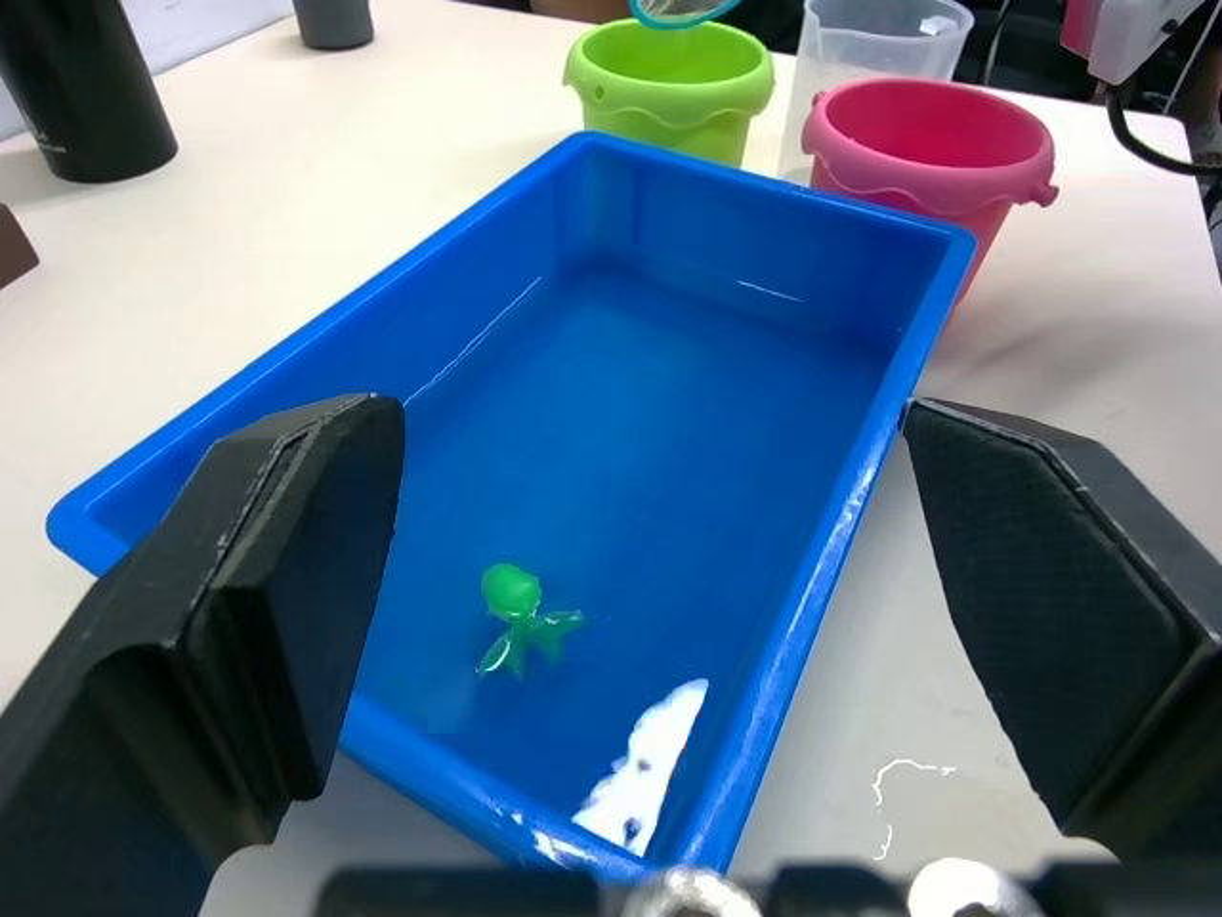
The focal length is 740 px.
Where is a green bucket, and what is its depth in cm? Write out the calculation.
Location: (684, 90)
Edge pixels: (570, 55), (765, 104)
Span in the image = √((765 - 570)² + (104 - 55)²) = 201 px
Real span ≈ 10.4 cm
Distance from the camera = focal length × real span / span in the image = 740 × 10.4 / 201 = 38.3 cm
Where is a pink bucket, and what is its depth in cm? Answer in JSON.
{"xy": [930, 125], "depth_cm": 37.2}
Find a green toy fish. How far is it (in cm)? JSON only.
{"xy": [510, 591], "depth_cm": 22.0}
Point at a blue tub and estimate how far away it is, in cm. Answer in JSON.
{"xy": [697, 449], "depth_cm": 28.4}
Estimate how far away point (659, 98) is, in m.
0.360
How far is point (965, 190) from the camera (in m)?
0.303
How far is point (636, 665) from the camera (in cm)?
21.7
